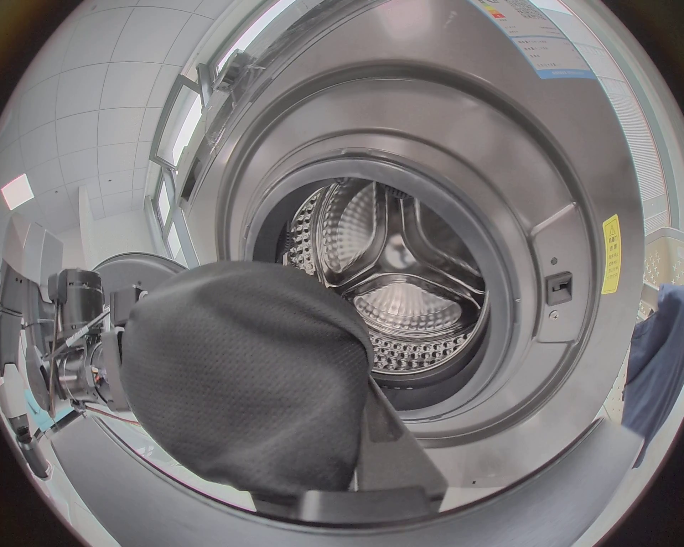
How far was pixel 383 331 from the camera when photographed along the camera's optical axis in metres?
0.503

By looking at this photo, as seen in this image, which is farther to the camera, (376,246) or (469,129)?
(376,246)

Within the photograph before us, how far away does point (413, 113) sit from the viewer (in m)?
0.095

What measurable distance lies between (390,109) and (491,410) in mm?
288

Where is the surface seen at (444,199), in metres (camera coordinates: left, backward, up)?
(-0.065, -0.104, 0.047)

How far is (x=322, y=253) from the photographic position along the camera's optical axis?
53.7 centimetres

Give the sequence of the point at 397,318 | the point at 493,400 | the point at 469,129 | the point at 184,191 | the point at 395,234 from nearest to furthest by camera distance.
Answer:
the point at 469,129
the point at 493,400
the point at 184,191
the point at 395,234
the point at 397,318

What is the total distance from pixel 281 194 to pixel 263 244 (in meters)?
0.086

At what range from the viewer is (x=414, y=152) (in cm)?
10.6

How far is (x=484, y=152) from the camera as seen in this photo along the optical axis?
0.084m

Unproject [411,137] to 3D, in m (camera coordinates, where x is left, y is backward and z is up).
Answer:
(-0.047, -0.104, 0.093)

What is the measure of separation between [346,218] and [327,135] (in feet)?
1.118

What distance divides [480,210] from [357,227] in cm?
37.1

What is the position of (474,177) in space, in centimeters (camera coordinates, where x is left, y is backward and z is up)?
(-8.4, -9.4, 6.1)

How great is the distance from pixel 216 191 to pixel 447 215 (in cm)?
28.0

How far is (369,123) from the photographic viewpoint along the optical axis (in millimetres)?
112

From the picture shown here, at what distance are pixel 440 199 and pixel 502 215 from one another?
0.043 meters

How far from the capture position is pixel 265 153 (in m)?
0.166

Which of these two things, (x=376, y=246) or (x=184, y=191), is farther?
(x=376, y=246)

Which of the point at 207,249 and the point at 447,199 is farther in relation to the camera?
the point at 207,249

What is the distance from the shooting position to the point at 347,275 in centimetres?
51.9

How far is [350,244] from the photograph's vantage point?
484 mm

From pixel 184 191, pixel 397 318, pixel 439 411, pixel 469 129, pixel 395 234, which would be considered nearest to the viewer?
pixel 469 129
